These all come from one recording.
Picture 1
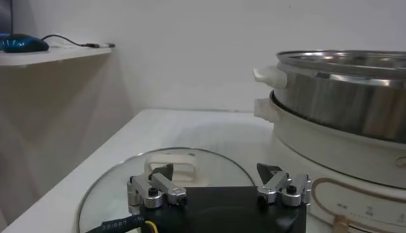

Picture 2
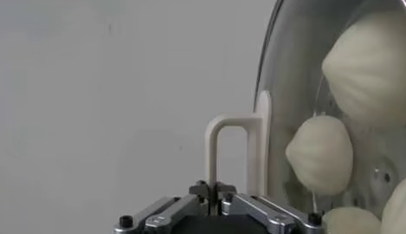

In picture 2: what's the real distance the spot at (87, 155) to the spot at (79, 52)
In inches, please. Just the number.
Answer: 7.8
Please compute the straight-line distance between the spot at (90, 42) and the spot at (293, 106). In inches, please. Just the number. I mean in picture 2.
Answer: 15.6
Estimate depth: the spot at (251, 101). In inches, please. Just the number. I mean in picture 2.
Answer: 21.7
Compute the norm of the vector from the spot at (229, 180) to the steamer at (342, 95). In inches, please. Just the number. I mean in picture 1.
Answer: 9.1
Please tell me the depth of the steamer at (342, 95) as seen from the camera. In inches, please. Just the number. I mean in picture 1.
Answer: 8.9
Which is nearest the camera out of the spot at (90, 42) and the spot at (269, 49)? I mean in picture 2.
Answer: spot at (269, 49)
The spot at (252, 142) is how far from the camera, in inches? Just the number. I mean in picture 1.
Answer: 20.4
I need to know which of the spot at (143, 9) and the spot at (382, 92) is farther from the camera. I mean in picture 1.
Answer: spot at (143, 9)
